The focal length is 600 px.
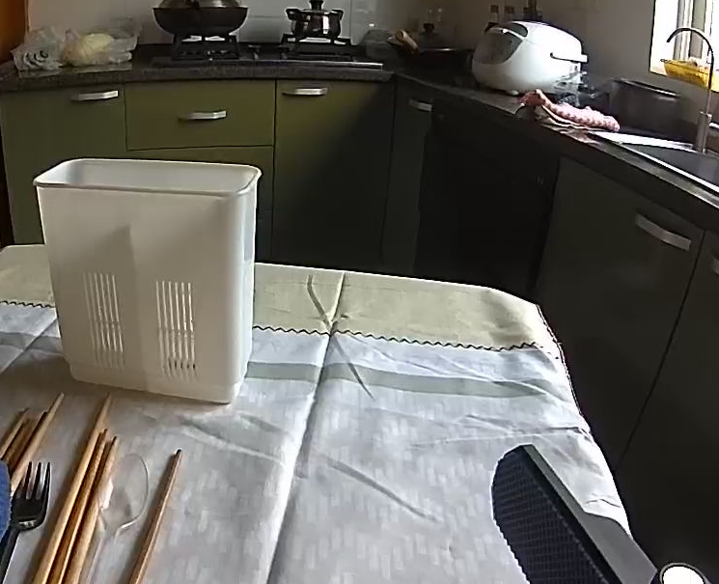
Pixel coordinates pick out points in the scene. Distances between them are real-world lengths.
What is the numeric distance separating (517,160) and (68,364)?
1.108 m

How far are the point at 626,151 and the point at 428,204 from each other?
0.762 m

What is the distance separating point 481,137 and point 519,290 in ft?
1.267

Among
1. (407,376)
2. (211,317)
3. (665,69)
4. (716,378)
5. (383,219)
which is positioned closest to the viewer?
(211,317)

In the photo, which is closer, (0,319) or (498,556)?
(498,556)

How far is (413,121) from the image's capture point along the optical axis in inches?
70.45

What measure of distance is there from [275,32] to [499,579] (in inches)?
89.09

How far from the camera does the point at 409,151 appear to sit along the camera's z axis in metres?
1.840

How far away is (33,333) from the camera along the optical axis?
0.459m

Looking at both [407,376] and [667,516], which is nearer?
[407,376]

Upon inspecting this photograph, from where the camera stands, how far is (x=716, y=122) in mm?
1223

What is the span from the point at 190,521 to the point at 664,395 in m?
0.853

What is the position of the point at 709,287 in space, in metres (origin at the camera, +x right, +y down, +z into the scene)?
(0.544, -0.008, 0.801)

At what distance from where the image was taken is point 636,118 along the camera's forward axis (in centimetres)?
138.6

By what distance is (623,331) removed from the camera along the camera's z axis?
100.6 cm

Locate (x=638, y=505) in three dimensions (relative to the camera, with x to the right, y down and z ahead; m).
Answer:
(0.520, 0.374, 0.946)

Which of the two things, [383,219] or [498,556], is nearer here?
[498,556]

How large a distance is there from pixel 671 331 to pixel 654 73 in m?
0.967

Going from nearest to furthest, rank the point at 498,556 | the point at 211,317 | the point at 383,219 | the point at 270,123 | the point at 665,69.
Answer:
the point at 498,556 < the point at 211,317 < the point at 665,69 < the point at 270,123 < the point at 383,219

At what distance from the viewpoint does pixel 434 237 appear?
1.716 metres

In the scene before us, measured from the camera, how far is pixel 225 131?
178.9cm

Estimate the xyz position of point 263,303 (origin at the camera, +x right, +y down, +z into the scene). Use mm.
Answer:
(-89, 11, 548)

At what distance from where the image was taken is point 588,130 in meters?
1.163
